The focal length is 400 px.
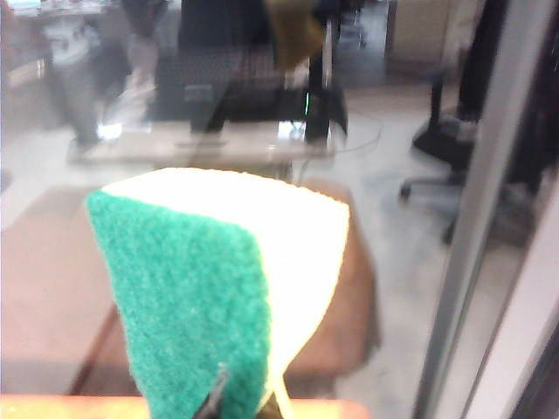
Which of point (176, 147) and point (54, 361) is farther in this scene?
point (176, 147)

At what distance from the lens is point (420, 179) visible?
6.890ft

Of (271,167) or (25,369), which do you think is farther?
(271,167)

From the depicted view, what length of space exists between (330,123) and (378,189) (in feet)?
3.603

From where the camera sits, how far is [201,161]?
38.20 inches

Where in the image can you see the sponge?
(210, 279)

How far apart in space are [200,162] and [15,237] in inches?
16.43

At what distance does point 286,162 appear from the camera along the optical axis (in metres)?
0.970

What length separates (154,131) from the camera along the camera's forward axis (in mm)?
1109

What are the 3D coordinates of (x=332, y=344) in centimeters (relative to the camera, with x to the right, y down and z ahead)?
(6.9, 19.6, 57.4)

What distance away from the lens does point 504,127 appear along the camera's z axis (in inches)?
13.48

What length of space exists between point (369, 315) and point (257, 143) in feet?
1.845

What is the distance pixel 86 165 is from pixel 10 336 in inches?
20.80

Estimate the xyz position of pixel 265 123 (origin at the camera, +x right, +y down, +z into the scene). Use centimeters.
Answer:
(-5.2, -23.6, 110.2)

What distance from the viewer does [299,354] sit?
56.4cm

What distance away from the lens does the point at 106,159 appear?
101.2 centimetres

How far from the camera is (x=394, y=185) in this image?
207.4 cm

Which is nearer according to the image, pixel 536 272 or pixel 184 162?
pixel 536 272
